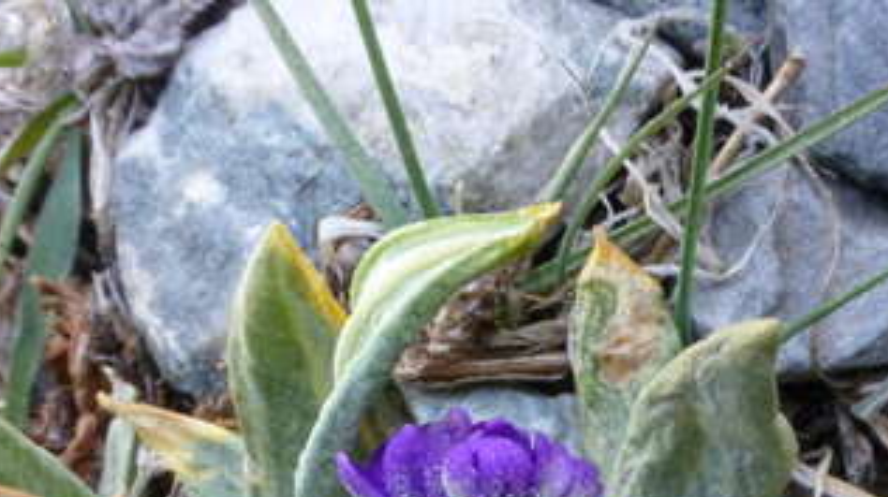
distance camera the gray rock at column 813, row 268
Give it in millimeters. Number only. 258
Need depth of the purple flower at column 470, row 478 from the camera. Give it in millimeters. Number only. 180
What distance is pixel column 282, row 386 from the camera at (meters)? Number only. 0.21
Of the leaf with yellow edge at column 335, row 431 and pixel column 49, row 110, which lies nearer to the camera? leaf with yellow edge at column 335, row 431
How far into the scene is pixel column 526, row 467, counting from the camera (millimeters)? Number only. 182
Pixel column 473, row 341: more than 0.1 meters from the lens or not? yes
